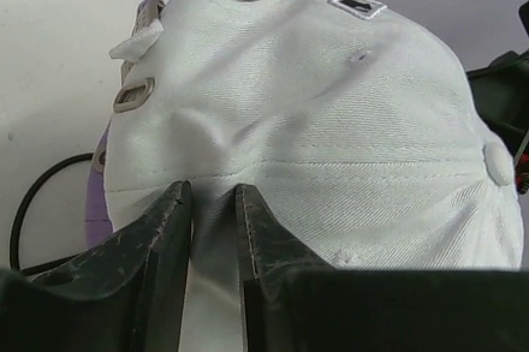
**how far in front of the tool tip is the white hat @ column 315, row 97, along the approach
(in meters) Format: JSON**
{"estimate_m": 0.029}

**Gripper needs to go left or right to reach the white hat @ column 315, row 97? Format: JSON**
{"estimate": "right"}

